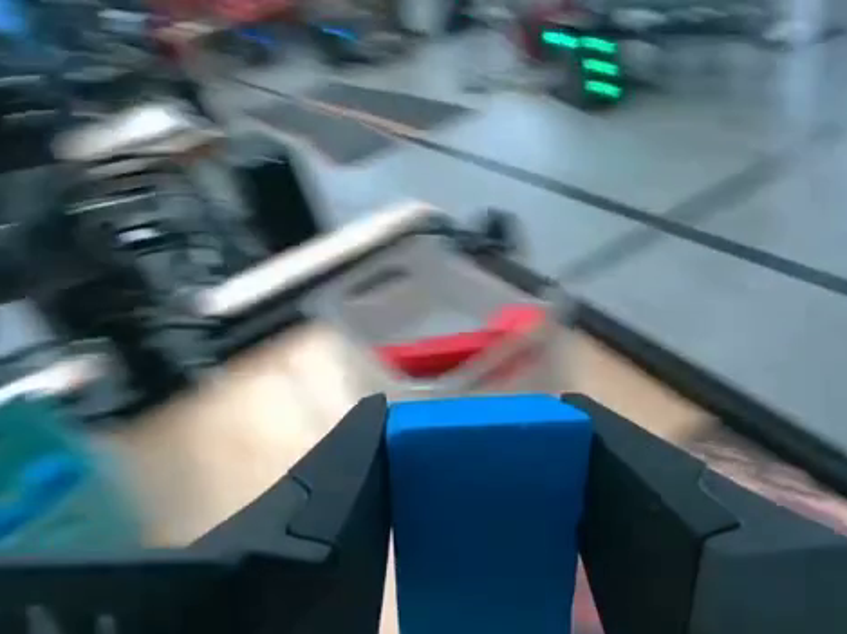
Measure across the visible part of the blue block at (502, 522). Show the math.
Physical size ≈ 2.8 cm
Opposite edges: (392, 522), (578, 522)
Size in the image = 578 − 392 = 186 px
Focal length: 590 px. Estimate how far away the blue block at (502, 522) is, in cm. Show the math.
Distance from the camera = focal length × physical size / size in the image = 590 × 2.8 / 186 = 8.9 cm
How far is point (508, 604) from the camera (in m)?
0.091
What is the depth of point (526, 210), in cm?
254.1
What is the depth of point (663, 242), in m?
2.075
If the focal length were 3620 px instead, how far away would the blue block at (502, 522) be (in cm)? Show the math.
Distance from the camera = focal length × physical size / size in the image = 3620 × 2.8 / 186 = 54.5 cm
